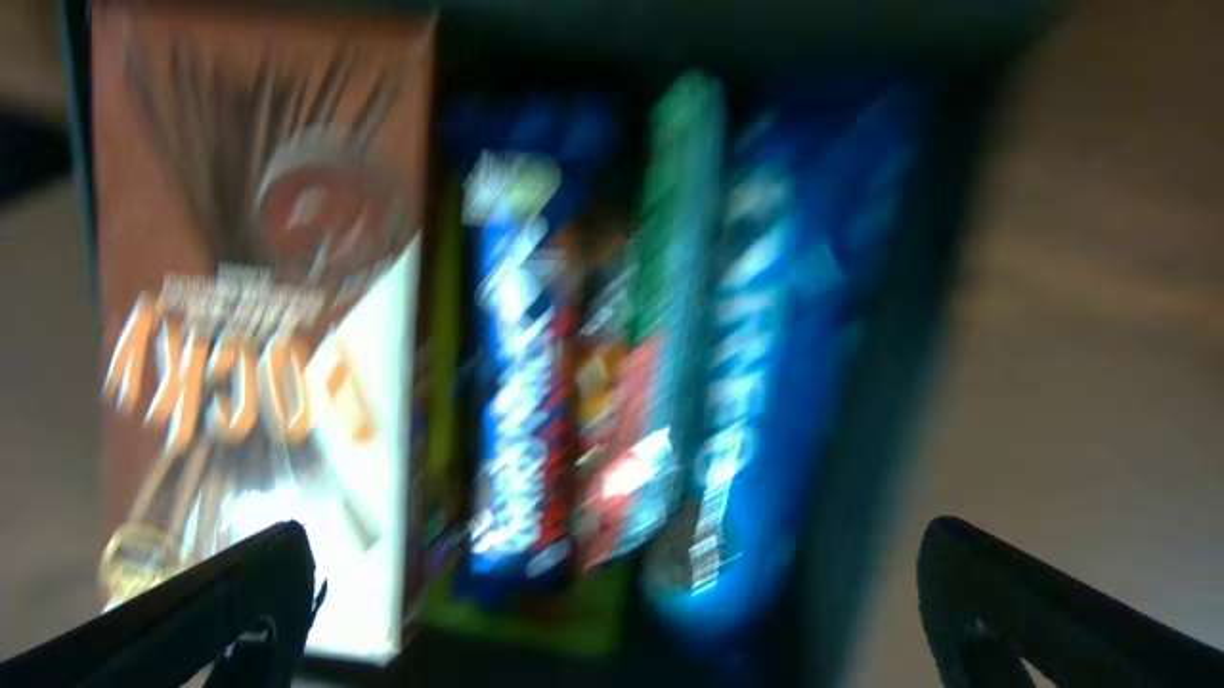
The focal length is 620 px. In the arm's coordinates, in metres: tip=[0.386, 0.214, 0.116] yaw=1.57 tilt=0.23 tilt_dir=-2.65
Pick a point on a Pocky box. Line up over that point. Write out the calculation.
Pocky box: pixel (261, 106)
Where the gripper would land: (637, 412)
Error right in the image ≈ -0.079 m
Error up in the image ≈ 0.074 m
Image right, in the arm's axes = (cos(yaw), sin(yaw)) = (cos(1.57), sin(1.57)) = (0.001, 1.000)
Image up, in the arm's axes = (-sin(yaw), cos(yaw)) = (-1.000, 0.001)
Move = error right * image right + error up * image up = -0.079 * (0.001, 1.000) + 0.074 * (-1.000, 0.001) = (-0.074, -0.079) m
Target = tip + move = (0.386, 0.214) + (-0.074, -0.079) = (0.312, 0.135) m
Length of the move = sqrt((-0.074)^2 + (-0.079)^2) = 0.108 m
Lined up before moving (within 0.02 m)? 0.108 >= 0.02, so no
